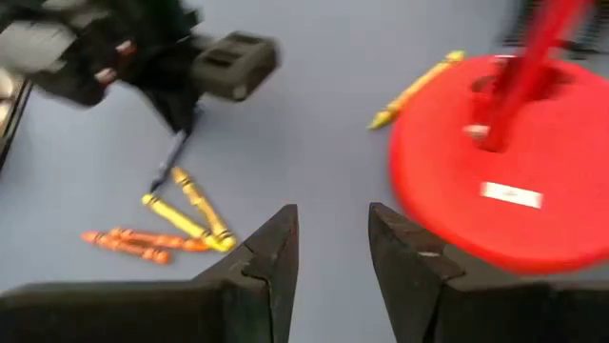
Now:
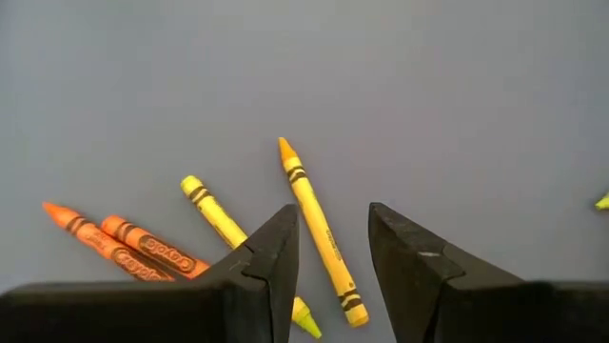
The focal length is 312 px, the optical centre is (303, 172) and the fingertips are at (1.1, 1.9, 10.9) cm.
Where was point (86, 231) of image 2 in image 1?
[102, 240]
